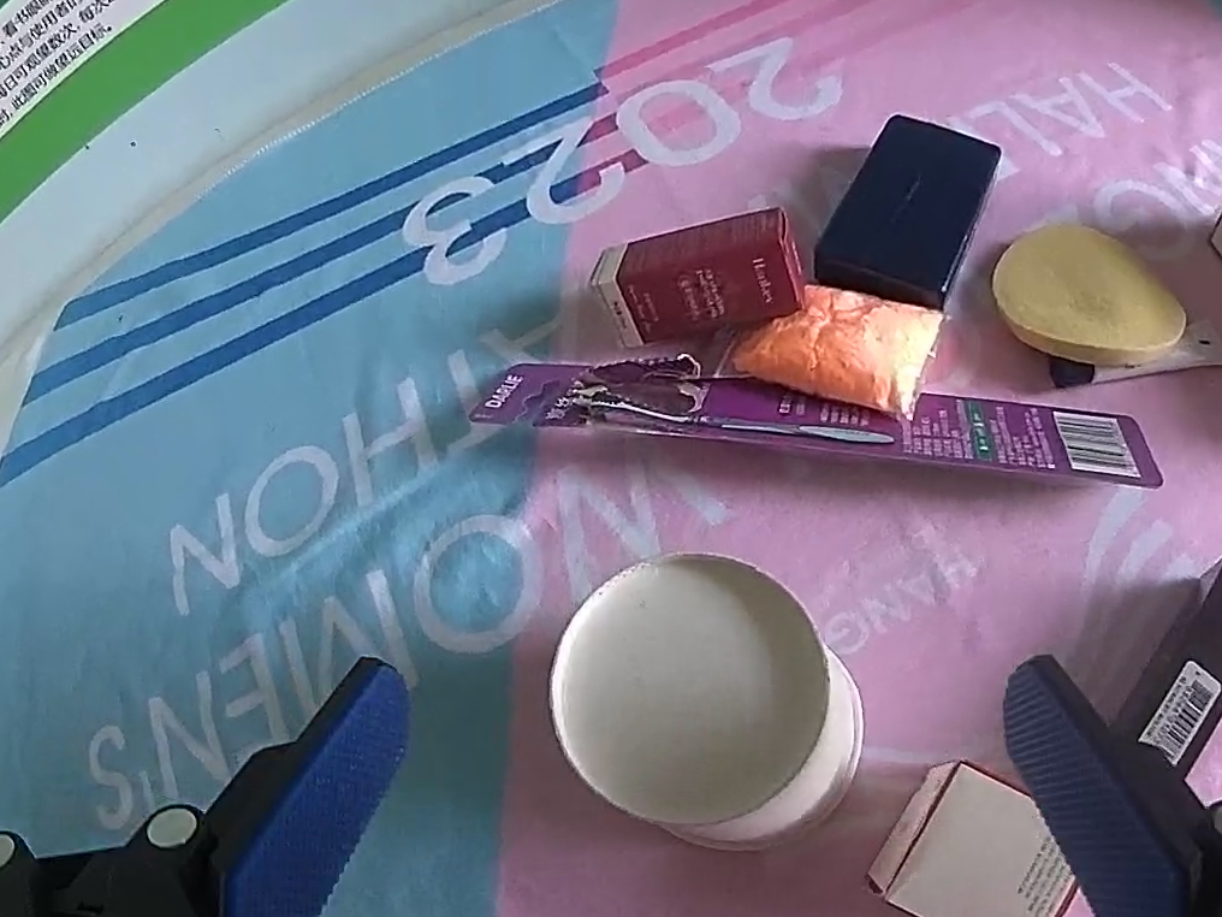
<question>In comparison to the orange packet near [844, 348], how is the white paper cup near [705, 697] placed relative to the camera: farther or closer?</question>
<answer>closer</answer>
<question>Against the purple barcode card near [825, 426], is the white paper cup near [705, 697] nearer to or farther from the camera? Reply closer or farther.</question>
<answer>closer</answer>
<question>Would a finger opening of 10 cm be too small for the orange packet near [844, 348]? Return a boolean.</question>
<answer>false</answer>
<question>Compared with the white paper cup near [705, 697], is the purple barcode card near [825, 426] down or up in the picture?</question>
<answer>up</answer>
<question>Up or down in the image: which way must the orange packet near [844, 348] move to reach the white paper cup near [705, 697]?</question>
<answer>down</answer>
